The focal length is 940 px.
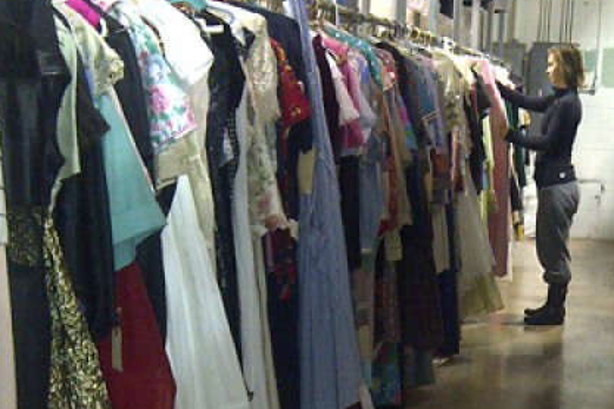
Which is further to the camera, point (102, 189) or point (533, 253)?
point (533, 253)

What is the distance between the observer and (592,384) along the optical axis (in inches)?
190

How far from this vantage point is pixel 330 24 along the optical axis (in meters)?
3.26

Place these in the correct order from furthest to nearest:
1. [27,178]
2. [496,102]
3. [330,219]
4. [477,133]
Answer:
[496,102]
[477,133]
[330,219]
[27,178]

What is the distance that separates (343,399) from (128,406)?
3.26 feet

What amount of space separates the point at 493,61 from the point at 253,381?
19.6 ft

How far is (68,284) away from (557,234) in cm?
513

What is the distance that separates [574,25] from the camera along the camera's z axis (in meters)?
10.1

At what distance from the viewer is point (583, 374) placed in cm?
500

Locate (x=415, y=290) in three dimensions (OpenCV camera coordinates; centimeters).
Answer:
(41, 32, 352)

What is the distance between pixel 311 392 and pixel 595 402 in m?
2.58

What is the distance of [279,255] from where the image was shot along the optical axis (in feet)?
7.56

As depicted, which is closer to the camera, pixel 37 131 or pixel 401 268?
pixel 37 131

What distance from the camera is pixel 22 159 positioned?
1.34 meters

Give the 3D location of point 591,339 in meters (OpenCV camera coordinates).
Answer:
(1.77, 0.84, 5.81)

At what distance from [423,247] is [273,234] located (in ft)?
4.51

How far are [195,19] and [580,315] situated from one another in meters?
5.14

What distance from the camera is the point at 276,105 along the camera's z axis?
7.12 feet

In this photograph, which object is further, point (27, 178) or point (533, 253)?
point (533, 253)

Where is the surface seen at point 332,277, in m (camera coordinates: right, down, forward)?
(0.07, 0.19, 2.47)

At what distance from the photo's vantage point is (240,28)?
2.09m

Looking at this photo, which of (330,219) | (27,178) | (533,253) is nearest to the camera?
(27,178)

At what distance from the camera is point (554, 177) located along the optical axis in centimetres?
602
